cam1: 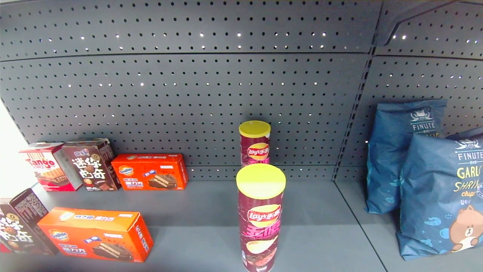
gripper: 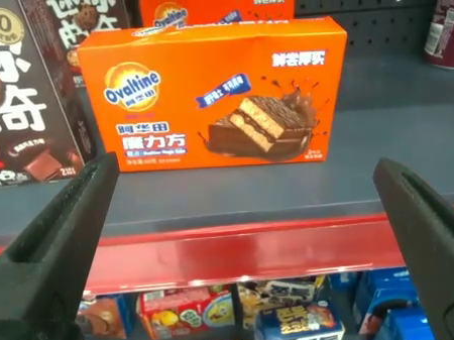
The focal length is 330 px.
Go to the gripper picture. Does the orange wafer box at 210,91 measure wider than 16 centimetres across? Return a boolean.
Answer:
false
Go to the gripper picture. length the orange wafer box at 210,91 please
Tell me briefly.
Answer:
Best guess, 17.3 centimetres.
